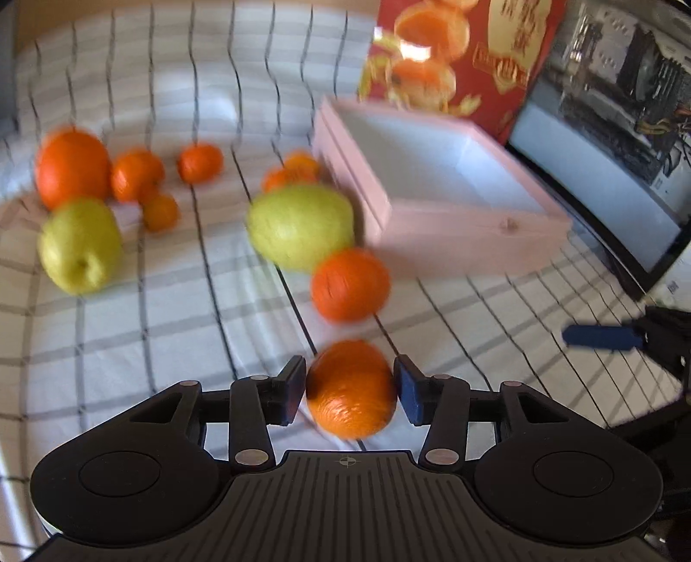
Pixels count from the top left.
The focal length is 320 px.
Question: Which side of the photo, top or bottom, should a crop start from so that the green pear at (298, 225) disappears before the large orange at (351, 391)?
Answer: Top.

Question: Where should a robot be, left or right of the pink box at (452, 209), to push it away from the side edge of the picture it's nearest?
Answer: Right.

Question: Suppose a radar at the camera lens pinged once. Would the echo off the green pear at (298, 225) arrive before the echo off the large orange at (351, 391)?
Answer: No.

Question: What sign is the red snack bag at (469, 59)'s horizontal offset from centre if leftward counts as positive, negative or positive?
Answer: Negative.

